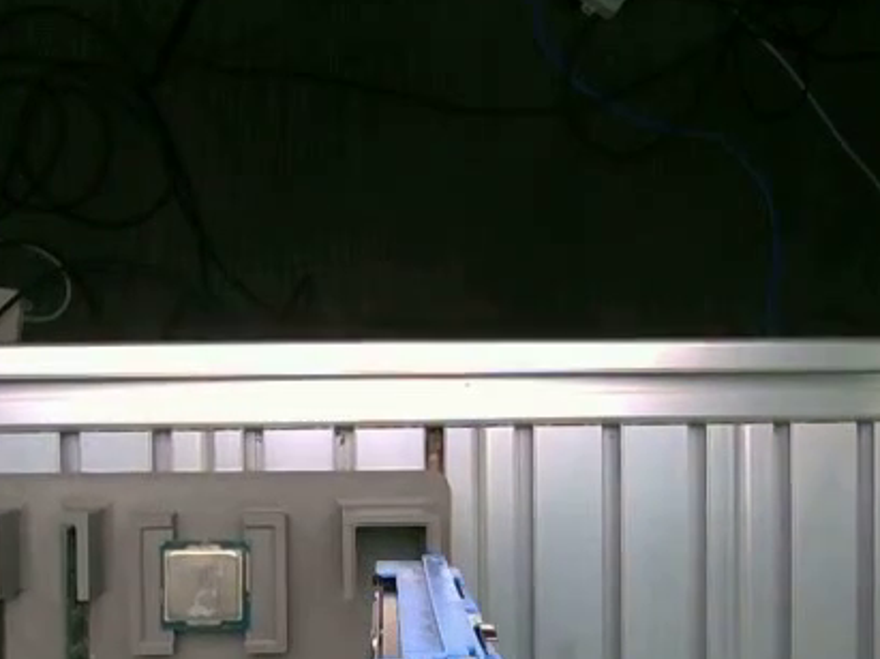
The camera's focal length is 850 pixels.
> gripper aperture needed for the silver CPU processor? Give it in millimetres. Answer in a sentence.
The estimated width of the silver CPU processor is 34 mm.
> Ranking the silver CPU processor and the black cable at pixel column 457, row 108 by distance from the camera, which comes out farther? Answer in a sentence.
Out of the silver CPU processor and the black cable at pixel column 457, row 108, the one further from the camera is the black cable.
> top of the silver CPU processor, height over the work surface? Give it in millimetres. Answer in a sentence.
Measured up from the work surface, the highest point of the silver CPU processor is at 22 mm.
